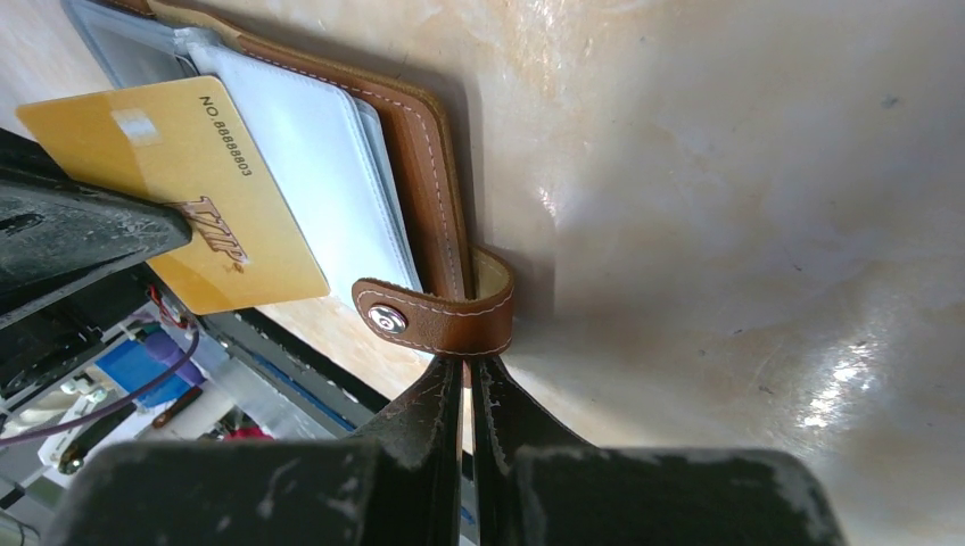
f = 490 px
Measured against the claw, the tan-yellow credit card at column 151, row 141 lies left.
From the end effector fingertips to the little brown strap at column 444, row 327 it is 0.037 metres.
Projected onto the approach axis, the distance from the fingertips to the tan-yellow credit card comes to 0.034 metres.
